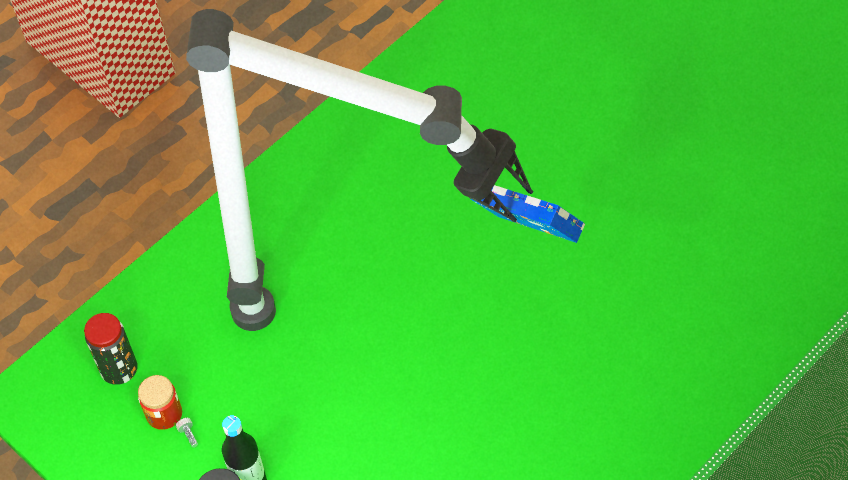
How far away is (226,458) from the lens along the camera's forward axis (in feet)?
9.30

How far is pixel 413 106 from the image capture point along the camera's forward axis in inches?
101.20

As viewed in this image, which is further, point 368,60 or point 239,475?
point 368,60

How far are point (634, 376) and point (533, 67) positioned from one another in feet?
2.40

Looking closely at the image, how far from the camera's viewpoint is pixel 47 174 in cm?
424.4

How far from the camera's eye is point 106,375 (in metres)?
3.05

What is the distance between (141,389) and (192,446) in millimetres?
137

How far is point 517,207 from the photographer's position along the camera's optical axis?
2.79 meters

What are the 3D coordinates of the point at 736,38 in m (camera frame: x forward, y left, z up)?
(3.449, -0.639, 0.412)

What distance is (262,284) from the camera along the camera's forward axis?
3.04 meters

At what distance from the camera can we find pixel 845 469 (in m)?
3.53

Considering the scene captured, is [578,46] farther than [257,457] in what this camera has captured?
Yes

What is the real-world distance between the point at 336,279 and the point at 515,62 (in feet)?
2.03

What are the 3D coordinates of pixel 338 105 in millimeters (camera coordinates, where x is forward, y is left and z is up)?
(3402, 172, 271)

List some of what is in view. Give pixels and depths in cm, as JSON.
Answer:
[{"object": "box", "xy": [537, 214], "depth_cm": 275.8}, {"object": "jar", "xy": [159, 402], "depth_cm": 294.9}]

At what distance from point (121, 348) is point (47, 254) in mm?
1199

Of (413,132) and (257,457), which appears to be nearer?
(257,457)

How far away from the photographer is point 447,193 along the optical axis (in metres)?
3.27
